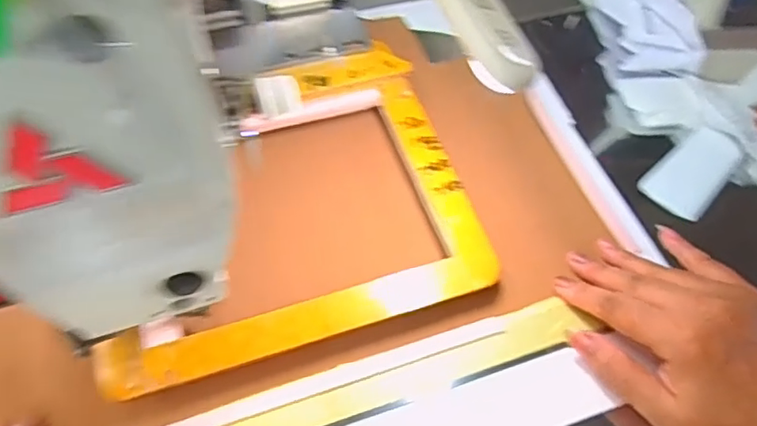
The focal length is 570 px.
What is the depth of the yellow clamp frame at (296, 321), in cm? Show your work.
Edges: (92, 359), (487, 235)
True size ≈ 27.0 cm
Apparent size = √((487 − 92)² + (359 − 235)²) = 414 px
Distance = focal length × true size ÷ apparent size = 570 × 27.0 ÷ 414 = 37.2 cm
